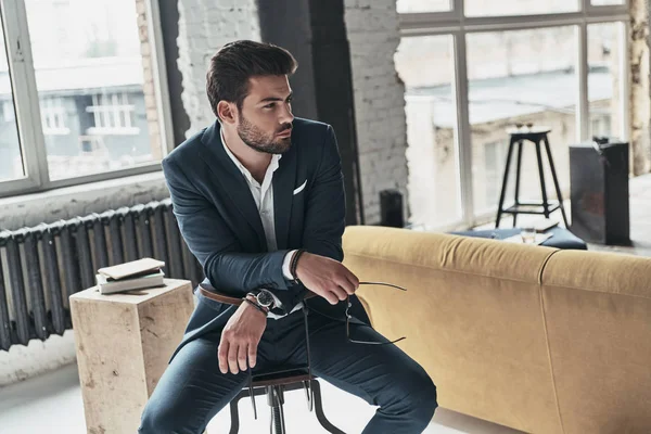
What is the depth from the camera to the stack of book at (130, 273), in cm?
296.3
